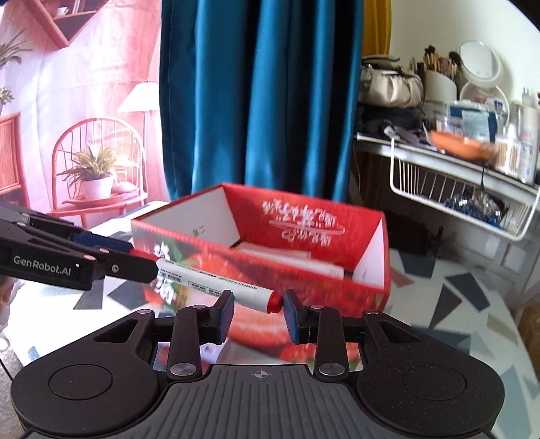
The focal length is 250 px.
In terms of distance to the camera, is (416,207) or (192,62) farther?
(416,207)

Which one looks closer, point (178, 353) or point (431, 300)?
point (178, 353)

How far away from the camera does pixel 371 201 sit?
888 mm

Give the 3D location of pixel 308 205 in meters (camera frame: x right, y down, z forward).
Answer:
(0.083, -0.051, 0.418)

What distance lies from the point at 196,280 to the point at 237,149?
0.482 meters

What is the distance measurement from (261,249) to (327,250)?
11.9 cm

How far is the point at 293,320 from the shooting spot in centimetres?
10.0

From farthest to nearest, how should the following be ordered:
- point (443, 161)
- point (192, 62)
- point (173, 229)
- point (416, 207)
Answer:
point (416, 207)
point (192, 62)
point (443, 161)
point (173, 229)

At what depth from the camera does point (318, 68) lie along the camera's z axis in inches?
17.68

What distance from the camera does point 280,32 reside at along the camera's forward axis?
1.346 feet

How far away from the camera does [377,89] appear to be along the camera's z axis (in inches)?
18.58

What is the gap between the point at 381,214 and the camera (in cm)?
36.8

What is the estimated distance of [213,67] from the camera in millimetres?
458

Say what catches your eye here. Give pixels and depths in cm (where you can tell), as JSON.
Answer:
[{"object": "red box", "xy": [303, 243], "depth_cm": 44.1}, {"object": "marker", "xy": [215, 287]}]

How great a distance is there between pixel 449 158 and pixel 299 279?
0.425 metres

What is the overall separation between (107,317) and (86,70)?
36.84 inches

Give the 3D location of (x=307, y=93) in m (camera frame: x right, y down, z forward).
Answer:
(0.111, -0.322, 0.499)

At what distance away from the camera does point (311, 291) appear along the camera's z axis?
21.2 cm
